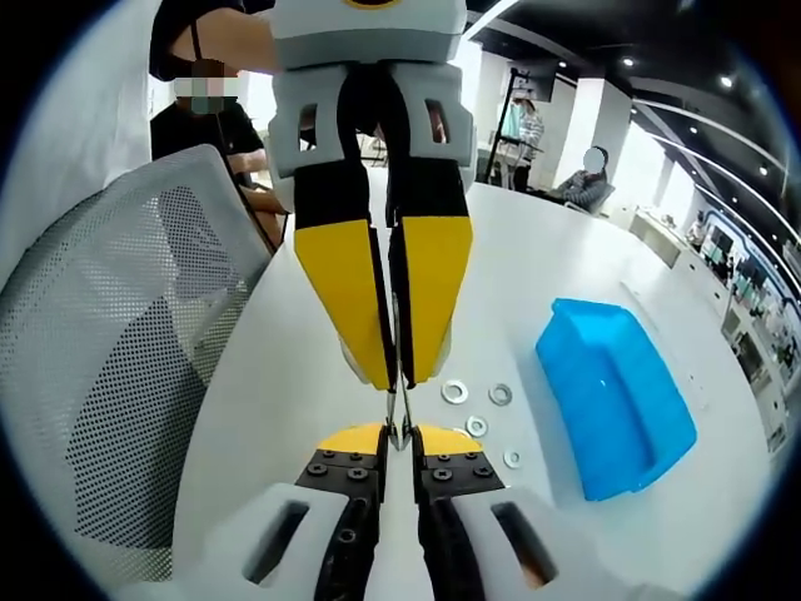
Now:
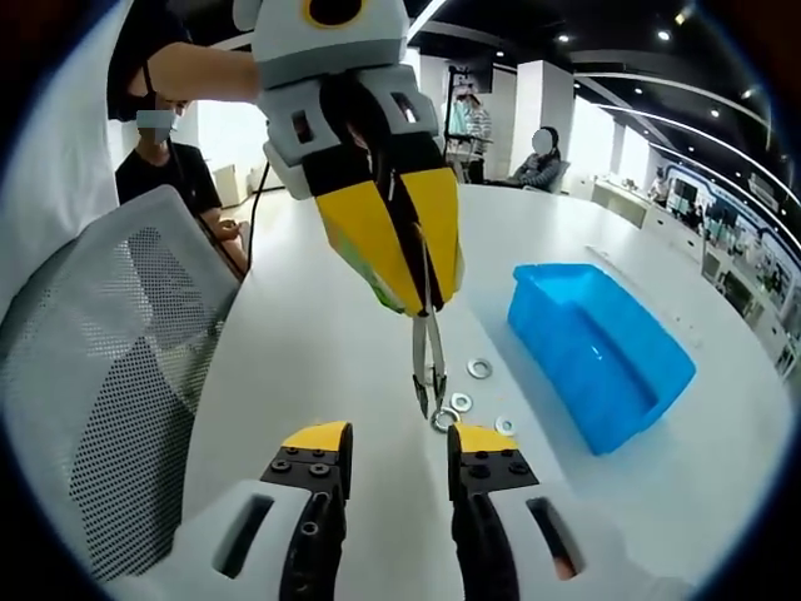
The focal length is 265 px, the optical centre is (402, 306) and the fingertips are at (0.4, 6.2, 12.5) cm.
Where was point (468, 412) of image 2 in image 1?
[481, 438]
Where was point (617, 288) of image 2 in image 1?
[644, 338]
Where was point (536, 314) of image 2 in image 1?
[564, 350]
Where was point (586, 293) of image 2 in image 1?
[615, 337]
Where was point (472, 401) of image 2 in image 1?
[487, 427]
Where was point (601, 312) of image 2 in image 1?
[625, 359]
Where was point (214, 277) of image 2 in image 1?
[246, 244]
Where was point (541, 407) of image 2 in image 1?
[549, 445]
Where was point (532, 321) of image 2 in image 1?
[559, 355]
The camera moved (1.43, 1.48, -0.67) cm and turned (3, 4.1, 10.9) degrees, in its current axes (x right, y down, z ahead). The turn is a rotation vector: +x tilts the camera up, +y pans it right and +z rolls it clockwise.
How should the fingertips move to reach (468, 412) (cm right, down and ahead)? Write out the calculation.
In image 1: (481, 438)
Lens distortion: too large to triangulate
Depth by eye ≈ 15.9 cm
Right of the camera ≈ 4.3 cm
Down from the camera ≈ 6.9 cm
From the fingertips = (right, down, depth) - fingertips = (4.3, 6.9, 15.9) - (0.4, 6.2, 12.5) = (3.9, 0.7, 3.4) cm
Would the fingertips close on that exact spot? no
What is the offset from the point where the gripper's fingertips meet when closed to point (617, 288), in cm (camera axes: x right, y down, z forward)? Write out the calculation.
In image 1: (644, 338)
Lens distortion: large, but it has little effect on this depth
Corrected for the turn = (644, 338) rotated by (-3, -4.1, -10.9) degrees = (615, 308)
Disparity in y = 308 - 288 = 20 px
Pixels from centre = 308 - 306 = 2 px
Depth = (focal length * move down - pixels from centre * move ahead) / disparity = (265 * 1.48 - 2 * (-0.67)) / 20 = (392.2 - (-1.34)) / 20 = 393.54 / 20 = 19.7 cm
Right of the camera ≈ 21.2 cm
Down from the camera ≈ -1.7 cm
From the fingertips = (right, down, depth) - fingertips = (21.2, -1.7, 19.7) - (0.4, 6.2, 12.5) = (20.8, -7.9, 7.2) cm
Would the fingertips close on that exact spot? no
